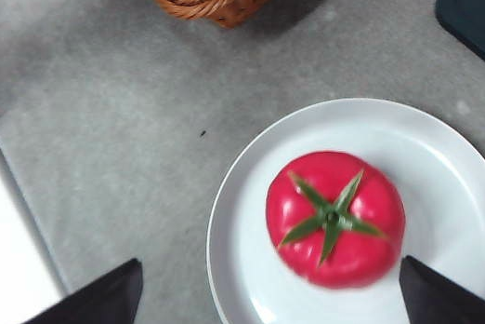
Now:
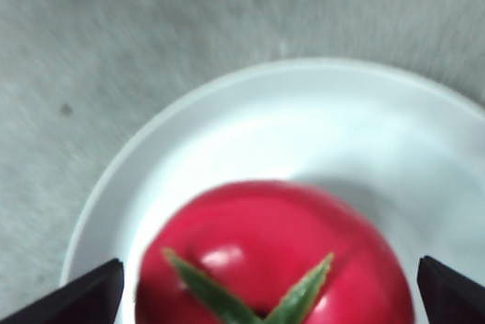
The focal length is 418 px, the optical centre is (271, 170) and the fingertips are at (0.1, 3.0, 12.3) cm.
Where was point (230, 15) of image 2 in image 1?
[301, 77]
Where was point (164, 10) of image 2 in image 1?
[262, 76]
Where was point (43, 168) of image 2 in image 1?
[189, 166]
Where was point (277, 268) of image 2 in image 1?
[337, 183]
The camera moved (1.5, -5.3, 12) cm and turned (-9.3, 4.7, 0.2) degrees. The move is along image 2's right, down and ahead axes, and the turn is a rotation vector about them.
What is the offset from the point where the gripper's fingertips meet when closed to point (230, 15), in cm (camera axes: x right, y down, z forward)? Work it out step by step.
In image 1: (301, 77)
Lens distortion: small
With the camera's turn undone = (301, 77) rotated by (9.3, -4.7, -0.2) degrees = (267, 3)
Shift in x = 267 − 230 = 37 px
Pixels from centre = 267 − 271 = -4 px
Depth = (focal length × move right − pixels from centre × move ahead) / shift = (418 × 1.5 − (-4) × 12) / 37 = (627 − (-48)) / 37 = 675 / 37 = 18.2 cm
Right of the camera = (x − centre x) × depth / focal length = (230 − 271) × 18.2 / 418 = -1.8 cm
Down from the camera = (y − centre y) × depth / focal length = (15 − 170) × 18.2 / 418 = -6.7 cm
From the fingertips = (right, down, depth) − fingertips = (-1.8, -6.7, 18.2) − (0.1, 3.0, 12.3) = (-1.9, -9.7, 5.9) cm
If I closed now, would that point be between the fingertips? no
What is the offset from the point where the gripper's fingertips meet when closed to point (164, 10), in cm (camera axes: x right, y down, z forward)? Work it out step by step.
In image 1: (262, 76)
Lens distortion: small
With the camera's turn undone = (262, 76) rotated by (9.3, -4.7, -0.2) degrees = (226, 1)
Shift in x = 226 − 164 = 62 px
Pixels from centre = 226 − 271 = -45 px
Depth = (focal length × move right − pixels from centre × move ahead) / shift = (418 × 1.5 − (-45) × 12) / 62 = (627 − (-540)) / 62 = 1167 / 62 = 18.8 cm
Right of the camera = (x − centre x) × depth / focal length = (164 − 271) × 18.8 / 418 = -4.8 cm
Down from the camera = (y − centre y) × depth / focal length = (10 − 170) × 18.8 / 418 = -7.2 cm
From the fingertips = (right, down, depth) − fingertips = (-4.8, -7.2, 18.8) − (0.1, 3.0, 12.3) = (-4.9, -10.2, 6.5) cm
If I closed now, would that point be between the fingertips? no
